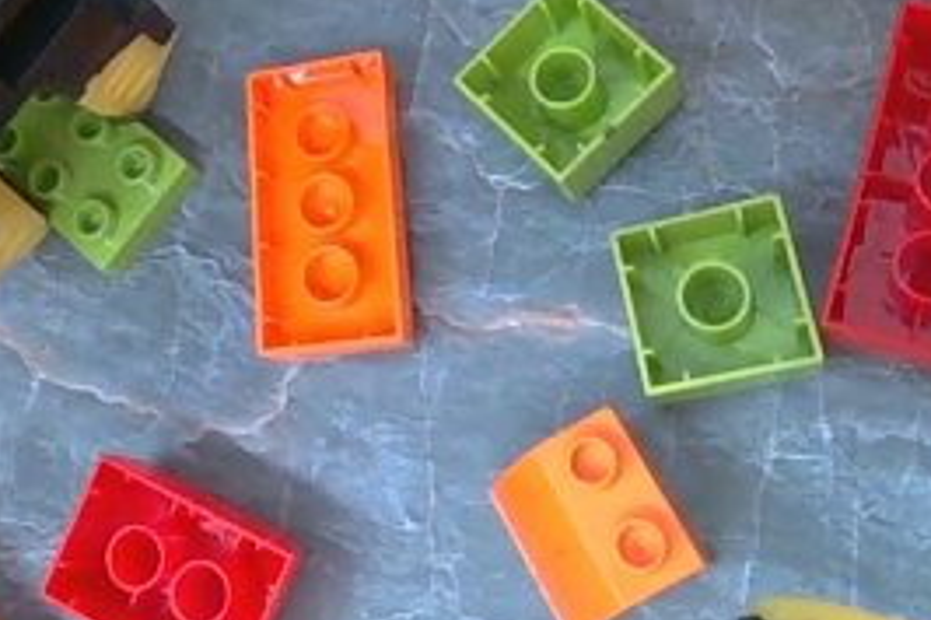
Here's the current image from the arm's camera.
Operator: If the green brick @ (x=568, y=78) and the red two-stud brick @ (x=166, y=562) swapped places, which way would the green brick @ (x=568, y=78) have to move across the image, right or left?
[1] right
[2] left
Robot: 2
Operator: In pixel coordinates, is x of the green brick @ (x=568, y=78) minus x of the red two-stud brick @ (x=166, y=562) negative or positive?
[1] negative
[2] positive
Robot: 2
